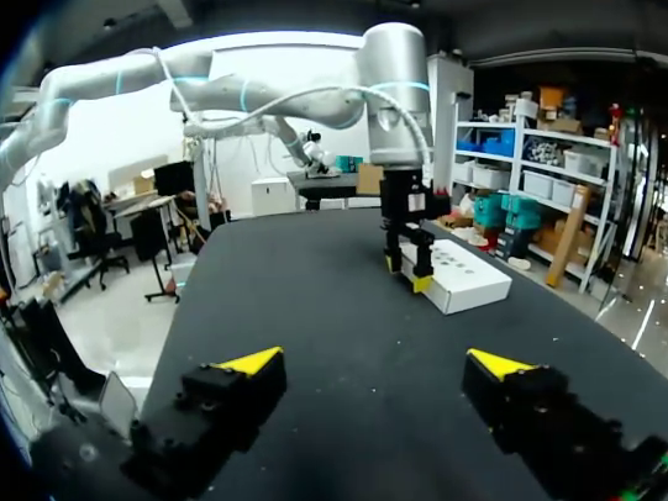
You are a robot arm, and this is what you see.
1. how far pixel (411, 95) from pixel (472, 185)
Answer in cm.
Just about 312.8 centimeters.
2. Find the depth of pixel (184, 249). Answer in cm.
The depth is 244.2 centimeters.
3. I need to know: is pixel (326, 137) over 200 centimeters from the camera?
Yes.
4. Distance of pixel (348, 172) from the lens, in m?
Close to 2.320 meters.
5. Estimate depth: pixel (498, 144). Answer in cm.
Looks like 244.6 centimeters.
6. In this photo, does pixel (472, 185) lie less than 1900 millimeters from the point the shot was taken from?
No.
